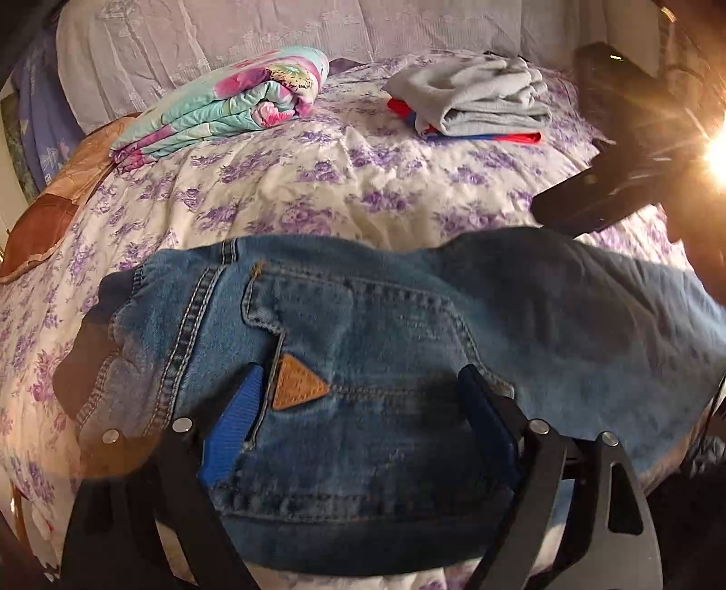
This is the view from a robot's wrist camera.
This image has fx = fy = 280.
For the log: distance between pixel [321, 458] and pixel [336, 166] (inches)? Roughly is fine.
10 in
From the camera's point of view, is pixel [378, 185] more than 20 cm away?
yes
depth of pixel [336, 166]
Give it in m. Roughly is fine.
0.27 m
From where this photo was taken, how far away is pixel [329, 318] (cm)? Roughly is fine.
11 cm
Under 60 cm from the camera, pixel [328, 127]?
yes
